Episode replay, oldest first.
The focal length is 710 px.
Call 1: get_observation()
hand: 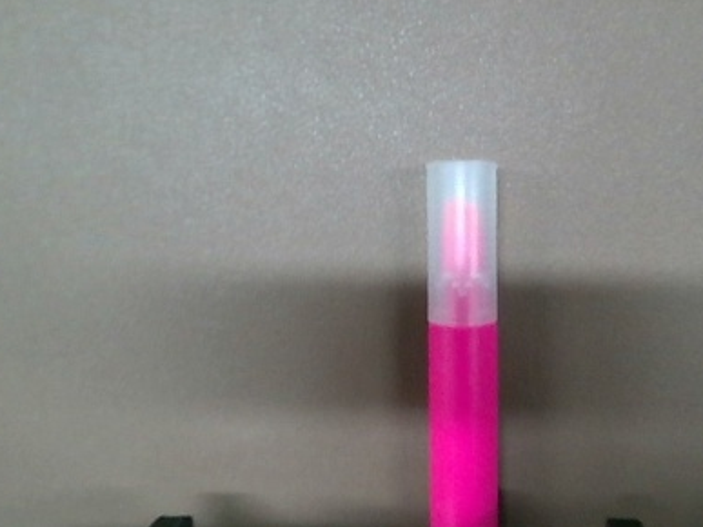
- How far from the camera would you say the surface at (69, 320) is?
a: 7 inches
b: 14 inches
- a
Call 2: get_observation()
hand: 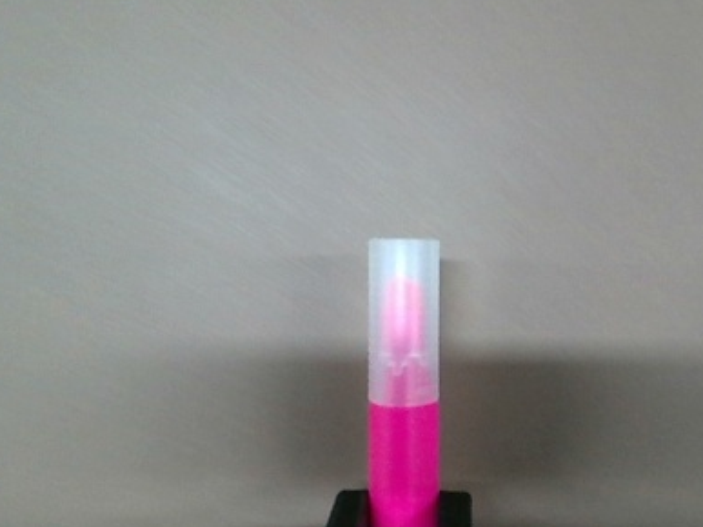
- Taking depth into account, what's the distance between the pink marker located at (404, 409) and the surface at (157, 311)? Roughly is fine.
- 3 inches.
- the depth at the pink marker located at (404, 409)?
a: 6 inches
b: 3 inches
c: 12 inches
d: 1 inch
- a
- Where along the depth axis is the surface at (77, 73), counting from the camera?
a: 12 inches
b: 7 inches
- b
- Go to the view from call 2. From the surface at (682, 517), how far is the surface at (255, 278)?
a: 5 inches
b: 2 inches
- a
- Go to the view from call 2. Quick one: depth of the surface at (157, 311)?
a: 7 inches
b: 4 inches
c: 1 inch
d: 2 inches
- a
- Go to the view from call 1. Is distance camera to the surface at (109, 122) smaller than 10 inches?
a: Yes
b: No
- a
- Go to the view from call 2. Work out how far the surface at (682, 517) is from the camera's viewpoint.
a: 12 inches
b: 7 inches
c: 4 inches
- b
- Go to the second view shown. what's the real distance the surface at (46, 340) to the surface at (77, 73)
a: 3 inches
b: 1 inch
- a
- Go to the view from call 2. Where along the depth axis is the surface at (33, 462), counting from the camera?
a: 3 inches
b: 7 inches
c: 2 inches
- b
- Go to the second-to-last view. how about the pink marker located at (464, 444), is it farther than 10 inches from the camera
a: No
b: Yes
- a
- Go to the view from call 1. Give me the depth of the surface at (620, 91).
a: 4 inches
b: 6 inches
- b
